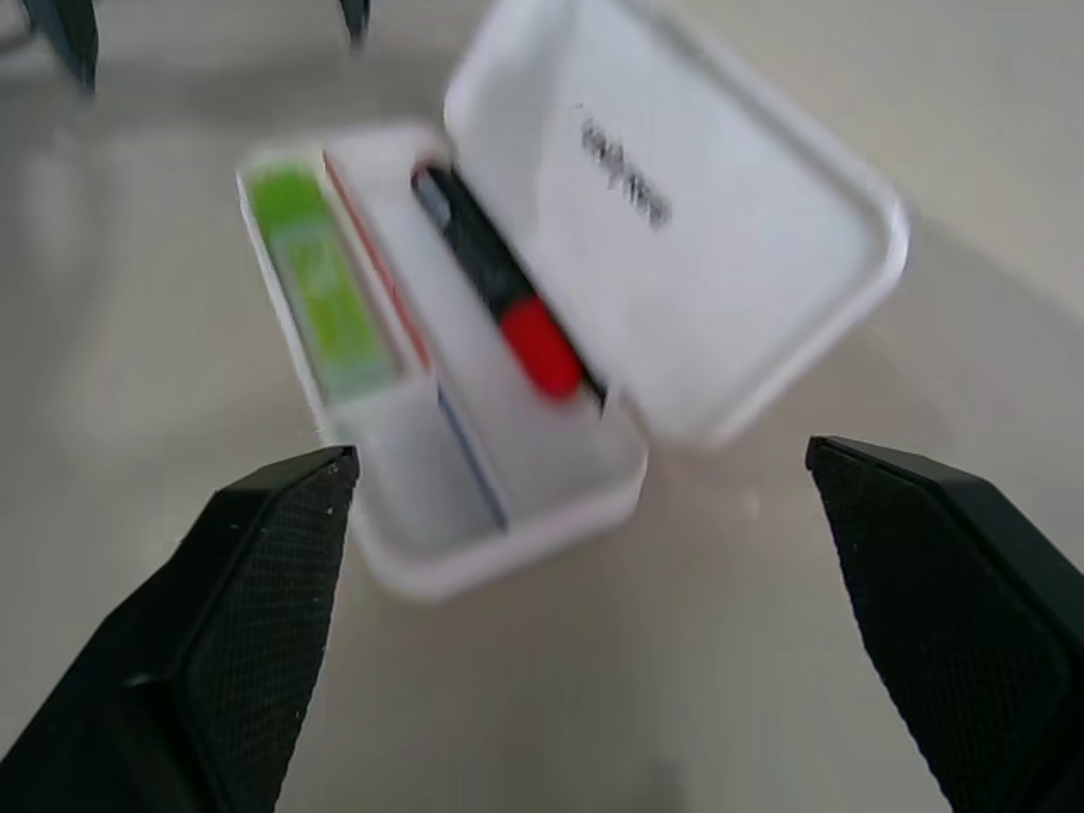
Question: Set the gripper width for the green marker at pixel (351, 359): how wide is it? In mm, please.
Answer: about 26 millimetres

Question: From where this photo was taken, how far away is the red marker at pixel (536, 339)? In mm, please.
Answer: about 223 millimetres

Question: how far away is the green marker at pixel (351, 359) from the camera in this shot
In mm, please.
Answer: about 229 millimetres

Question: What does the red marker at pixel (536, 339) measure across? In mm, please.
Answer: about 18 millimetres

